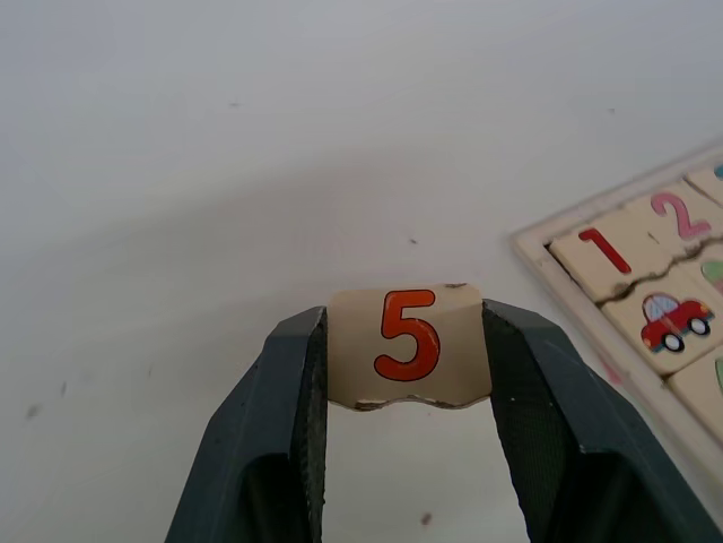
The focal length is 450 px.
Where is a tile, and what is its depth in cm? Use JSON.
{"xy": [608, 251], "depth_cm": 15.7}
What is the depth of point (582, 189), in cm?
17.6
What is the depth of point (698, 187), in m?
0.174
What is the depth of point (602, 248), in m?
0.158
